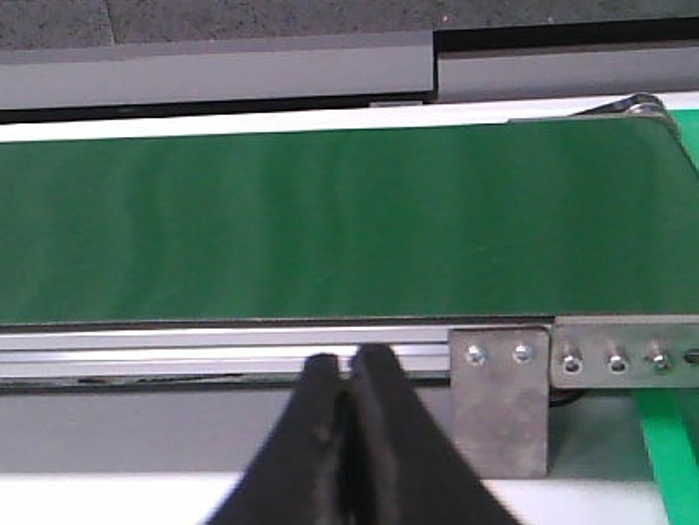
Quick one: the spot at pixel (237, 360) or the spot at pixel (319, 511), which is farther out from the camera?
The spot at pixel (237, 360).
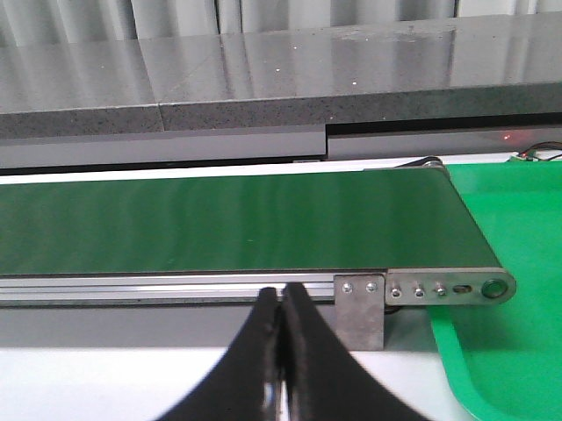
Quick one: the spot at pixel (400, 131) or the spot at pixel (342, 280), which is farther out from the camera?
The spot at pixel (400, 131).
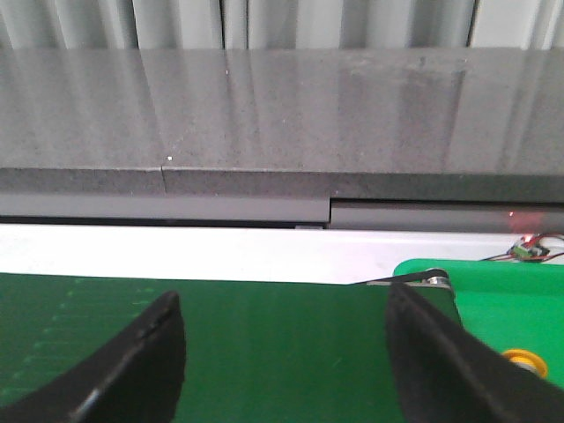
Quick one: the spot at pixel (364, 41) or the spot at pixel (20, 173), which is farther out from the camera?
The spot at pixel (364, 41).
